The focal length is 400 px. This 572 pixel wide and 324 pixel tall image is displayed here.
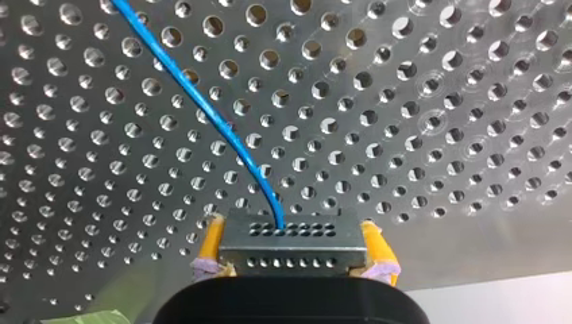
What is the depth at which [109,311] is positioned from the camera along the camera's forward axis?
30.6cm

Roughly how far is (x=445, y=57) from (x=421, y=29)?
0.71 inches

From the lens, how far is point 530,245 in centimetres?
24.6

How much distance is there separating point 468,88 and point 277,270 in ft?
0.441

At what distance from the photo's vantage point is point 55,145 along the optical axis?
22.0 centimetres

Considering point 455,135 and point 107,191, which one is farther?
point 107,191

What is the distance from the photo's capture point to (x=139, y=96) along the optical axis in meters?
0.201

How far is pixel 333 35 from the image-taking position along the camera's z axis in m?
0.179

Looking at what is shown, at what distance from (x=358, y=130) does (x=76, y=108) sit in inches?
5.65

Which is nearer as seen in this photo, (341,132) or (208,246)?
(208,246)

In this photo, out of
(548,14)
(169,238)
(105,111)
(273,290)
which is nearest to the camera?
(273,290)

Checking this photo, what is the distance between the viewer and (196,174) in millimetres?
227

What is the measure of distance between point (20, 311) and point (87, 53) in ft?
0.761

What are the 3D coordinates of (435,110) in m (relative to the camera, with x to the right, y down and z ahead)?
(0.071, -0.031, 0.198)

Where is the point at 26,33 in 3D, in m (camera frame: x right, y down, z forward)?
(-0.119, -0.064, 0.185)

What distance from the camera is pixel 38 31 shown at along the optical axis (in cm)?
18.5

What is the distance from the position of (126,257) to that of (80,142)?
0.089 meters

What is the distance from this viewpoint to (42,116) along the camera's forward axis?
211 millimetres

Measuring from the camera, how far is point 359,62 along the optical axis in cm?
18.5

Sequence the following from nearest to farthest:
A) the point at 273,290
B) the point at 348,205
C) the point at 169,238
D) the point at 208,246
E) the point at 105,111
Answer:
the point at 273,290 < the point at 208,246 < the point at 105,111 < the point at 348,205 < the point at 169,238

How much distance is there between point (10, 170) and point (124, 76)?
0.324 ft

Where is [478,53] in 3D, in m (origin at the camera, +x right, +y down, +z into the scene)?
(0.084, -0.053, 0.180)

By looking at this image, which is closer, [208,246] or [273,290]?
[273,290]
